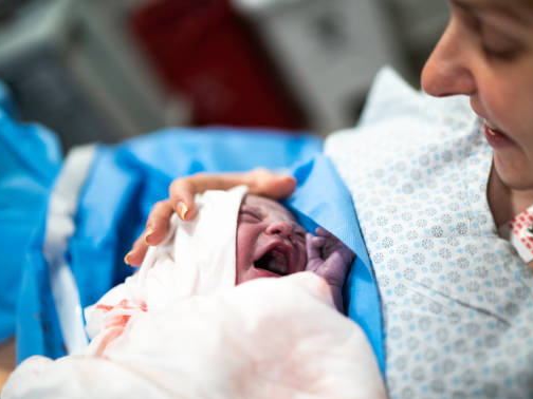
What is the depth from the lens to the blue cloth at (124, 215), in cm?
42.5
